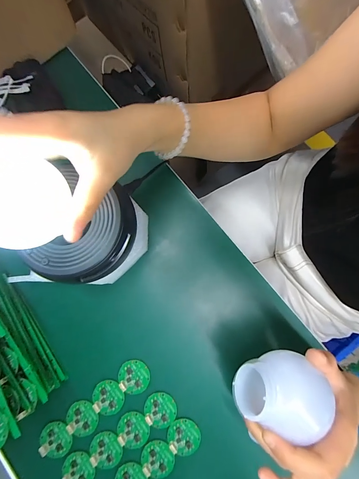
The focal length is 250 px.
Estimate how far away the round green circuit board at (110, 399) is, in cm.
27.8
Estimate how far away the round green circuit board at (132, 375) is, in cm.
28.1
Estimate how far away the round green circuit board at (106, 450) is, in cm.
26.9
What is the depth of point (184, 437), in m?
0.267
